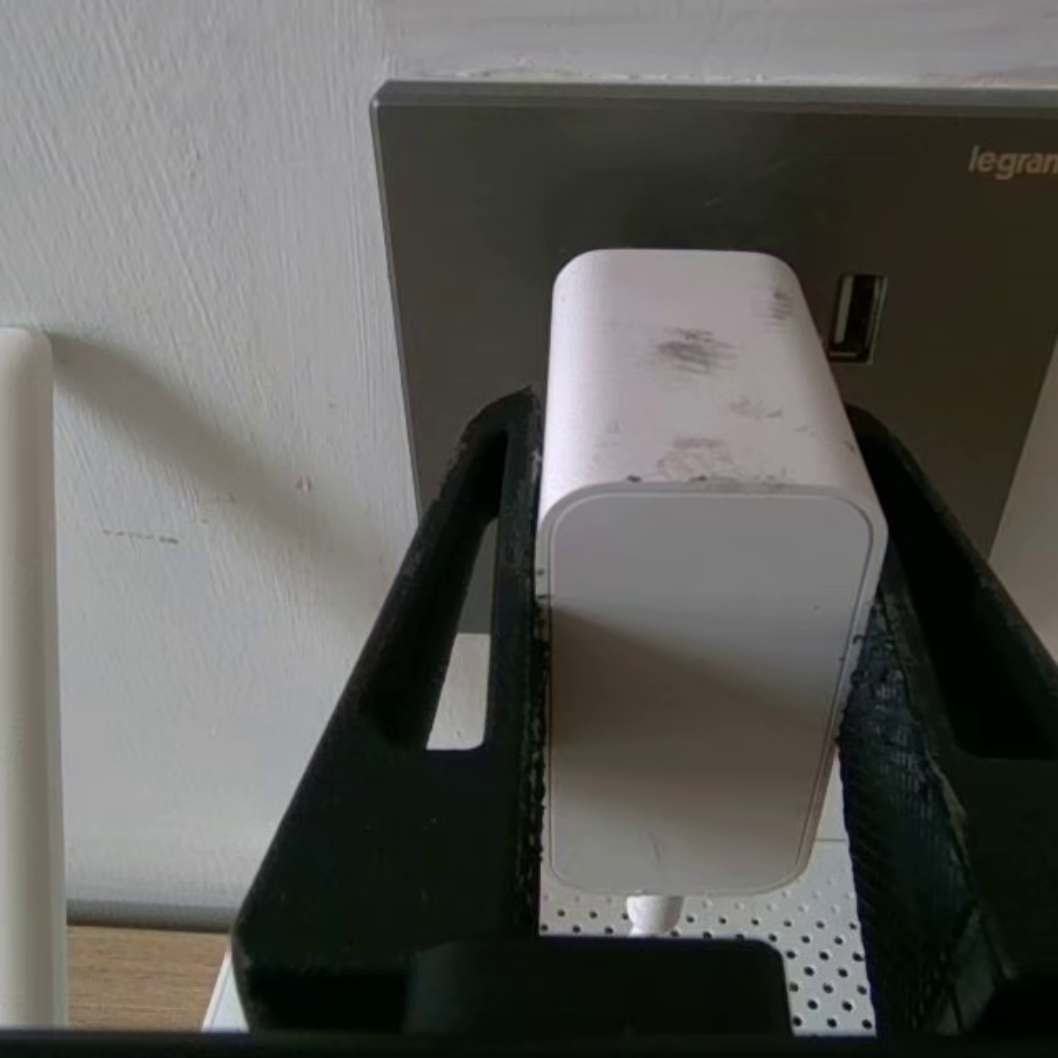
<question>Tell me how wide the adapter is. Report lengths in inches. Format: JSON</question>
<answer>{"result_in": 1.2}</answer>
<question>Which is at less depth: the adapter or the wall socket? Format: JSON</question>
<answer>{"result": "adapter"}</answer>
<question>Estimate the actual length of the adapter. Report lengths in inches. Format: JSON</question>
<answer>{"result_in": 2.9}</answer>
